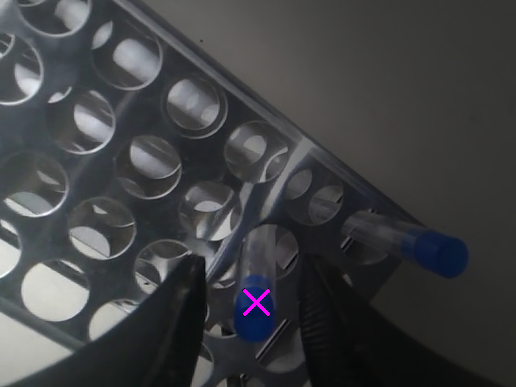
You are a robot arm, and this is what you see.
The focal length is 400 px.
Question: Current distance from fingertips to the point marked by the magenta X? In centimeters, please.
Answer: roughly 1.2 centimeters

